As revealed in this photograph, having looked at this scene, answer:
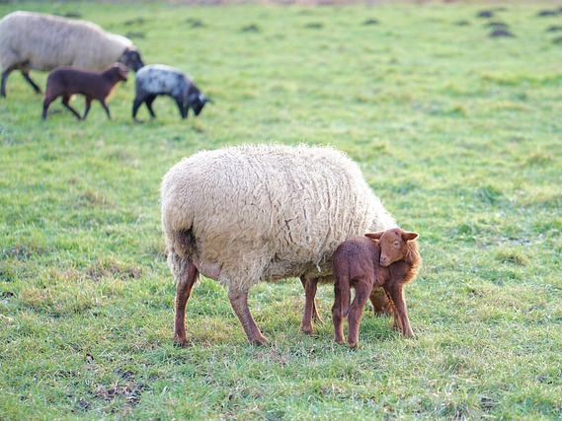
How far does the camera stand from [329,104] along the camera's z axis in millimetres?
13748

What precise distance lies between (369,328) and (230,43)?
1524 cm

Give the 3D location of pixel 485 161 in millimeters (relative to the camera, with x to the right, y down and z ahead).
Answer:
(3147, -760, 10155)

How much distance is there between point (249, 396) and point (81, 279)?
2.64 meters

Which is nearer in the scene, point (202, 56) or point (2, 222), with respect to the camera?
point (2, 222)

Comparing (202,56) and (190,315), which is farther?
(202,56)

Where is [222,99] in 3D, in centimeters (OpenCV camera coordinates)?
(-125, -239, 1403)

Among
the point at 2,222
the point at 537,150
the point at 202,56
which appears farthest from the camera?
the point at 202,56

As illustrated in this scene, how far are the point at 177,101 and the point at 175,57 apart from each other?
5.35m

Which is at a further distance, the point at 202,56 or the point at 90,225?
the point at 202,56

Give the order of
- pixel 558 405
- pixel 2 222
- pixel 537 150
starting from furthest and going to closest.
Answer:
pixel 537 150 → pixel 2 222 → pixel 558 405

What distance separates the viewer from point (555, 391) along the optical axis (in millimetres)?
4410

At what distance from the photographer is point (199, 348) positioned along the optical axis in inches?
203

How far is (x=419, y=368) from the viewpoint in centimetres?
472

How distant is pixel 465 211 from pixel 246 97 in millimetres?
7122

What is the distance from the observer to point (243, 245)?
514 centimetres

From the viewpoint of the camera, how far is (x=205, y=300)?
20.2 ft

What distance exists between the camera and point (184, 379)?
15.3 feet

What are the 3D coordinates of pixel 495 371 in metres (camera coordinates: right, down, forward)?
(1.52, 1.15, 4.69)

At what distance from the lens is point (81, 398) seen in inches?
174

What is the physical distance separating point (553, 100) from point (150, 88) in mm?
8308

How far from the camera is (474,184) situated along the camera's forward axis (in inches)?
359

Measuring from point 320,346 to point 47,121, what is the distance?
8455mm
